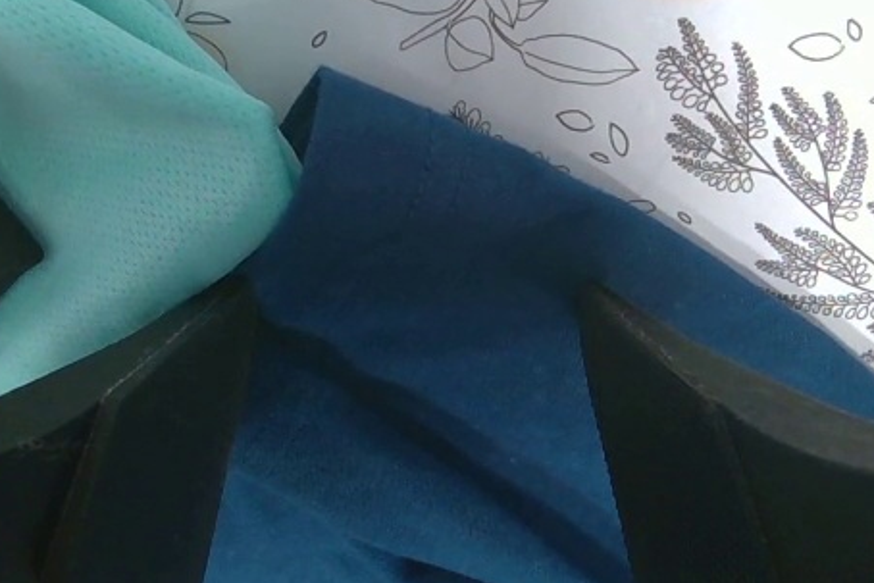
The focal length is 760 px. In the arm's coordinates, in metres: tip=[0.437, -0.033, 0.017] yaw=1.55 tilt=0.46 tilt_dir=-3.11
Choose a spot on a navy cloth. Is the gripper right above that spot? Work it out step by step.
Navy cloth: at (434, 318)
Going straight down, the gripper lands at: (411, 300)
Offset right in the picture: about 0.004 m
Offset up in the picture: about -0.005 m
Picture right, in the arm's axes = (cos(yaw), sin(yaw)) = (cos(1.55), sin(1.55)) = (0.021, 1.000)
Picture up, in the arm's axes = (-sin(yaw), cos(yaw)) = (-1.000, 0.021)
Move = offset right * picture right + offset up * picture up = 0.004 * (0.021, 1.000) + (-0.005) * (-1.000, 0.021) = (0.005, 0.004) m
Target = tip + move = (0.437, -0.033) + (0.005, 0.004) = (0.442, -0.029) m
Length of the move = sqrt(0.005^2 + 0.004^2) = 0.006 m
Lined up (within 0.02 m)? 0.006 < 0.02, so yes
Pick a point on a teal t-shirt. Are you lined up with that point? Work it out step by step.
Teal t-shirt: at (68, 68)
Going straight down, the gripper lands at: (411, 300)
Offset right in the picture: about -0.048 m
Offset up in the picture: about 0.052 m
Picture right, in the arm's axes = (cos(yaw), sin(yaw)) = (cos(1.55), sin(1.55)) = (0.021, 1.000)
Picture up, in the arm's axes = (-sin(yaw), cos(yaw)) = (-1.000, 0.021)
Move = offset right * picture right + offset up * picture up = -0.048 * (0.021, 1.000) + 0.052 * (-1.000, 0.021) = (-0.053, -0.047) m
Target = tip + move = (0.437, -0.033) + (-0.053, -0.047) = (0.384, -0.080) m
Length of the move = sqrt((-0.053)^2 + (-0.047)^2) = 0.071 m
Lined up (within 0.02 m)? 0.071 >= 0.02, so no
